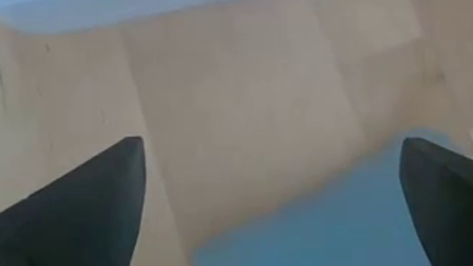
How far do the arm's fingertips sit from the grey square at pixel (348, 265)? Measure in inches. 3.7 inches
